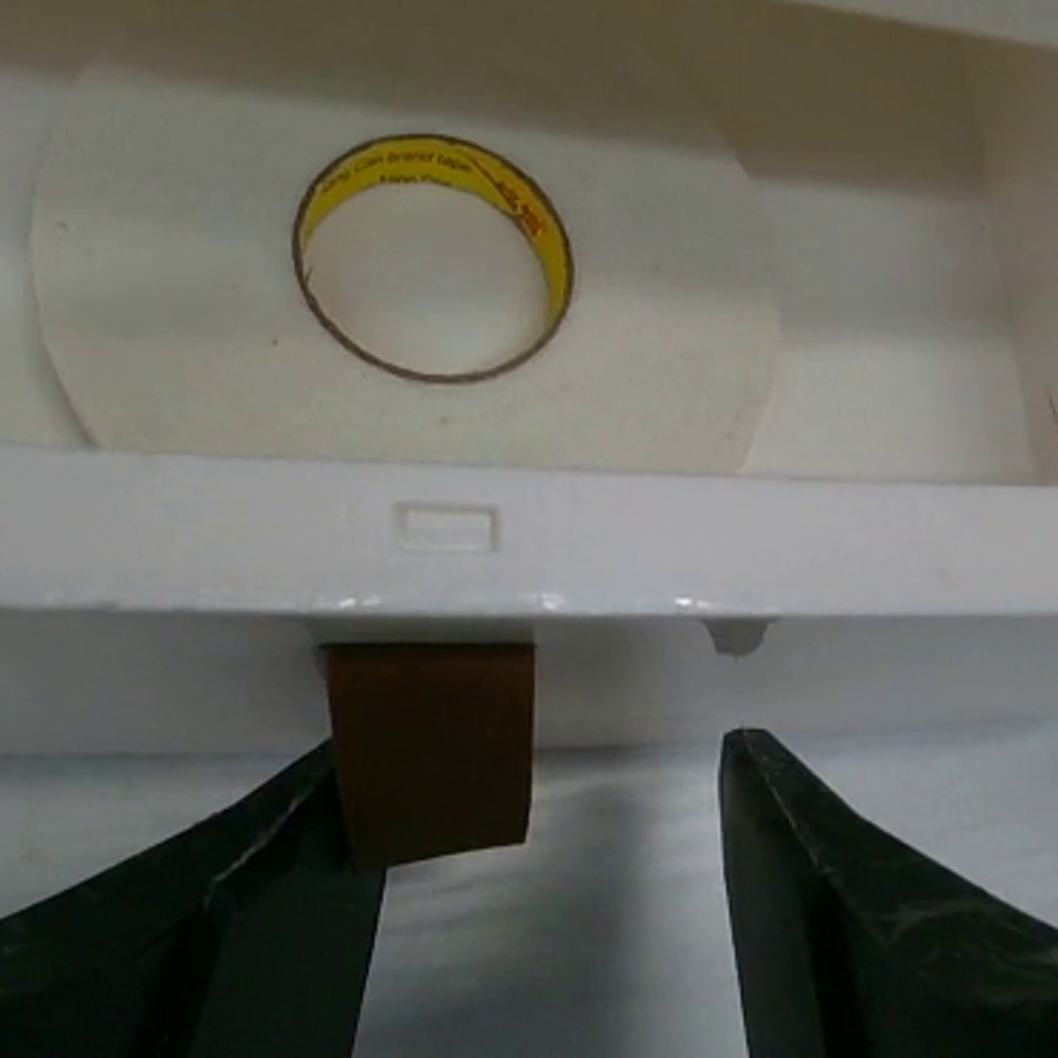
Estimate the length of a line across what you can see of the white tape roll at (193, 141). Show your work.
True size ≈ 11.7 cm
Edges: (36, 202), (765, 228)
Size in the image = sqrt((765 - 36)^2 + (228 - 202)^2) = 729 px
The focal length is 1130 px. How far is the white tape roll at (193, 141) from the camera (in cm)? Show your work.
Depth = focal length * true size / size in the image = 1130 * 11.7 / 729 = 18.1 cm
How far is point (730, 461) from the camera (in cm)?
18.5
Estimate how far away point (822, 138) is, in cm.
21.5
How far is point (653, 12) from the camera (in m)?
0.210
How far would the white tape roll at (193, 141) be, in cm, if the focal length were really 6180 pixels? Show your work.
Depth = focal length * true size / size in the image = 6180 * 11.7 / 729 = 99.2 cm
